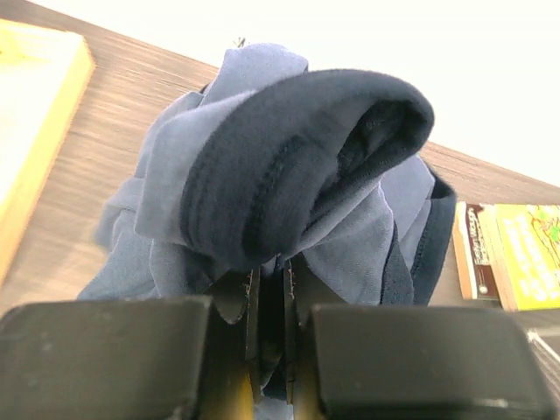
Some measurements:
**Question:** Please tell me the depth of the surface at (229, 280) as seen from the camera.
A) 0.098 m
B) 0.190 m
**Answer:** A

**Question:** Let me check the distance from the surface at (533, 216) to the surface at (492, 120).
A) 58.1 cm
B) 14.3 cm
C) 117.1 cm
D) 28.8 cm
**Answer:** B

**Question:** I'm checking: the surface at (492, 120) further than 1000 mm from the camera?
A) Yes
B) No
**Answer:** B

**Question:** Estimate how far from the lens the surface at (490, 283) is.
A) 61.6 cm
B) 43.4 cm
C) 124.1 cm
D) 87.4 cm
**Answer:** B

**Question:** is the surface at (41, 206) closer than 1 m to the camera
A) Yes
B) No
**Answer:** A

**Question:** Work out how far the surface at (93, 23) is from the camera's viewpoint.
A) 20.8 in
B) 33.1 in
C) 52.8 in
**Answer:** A

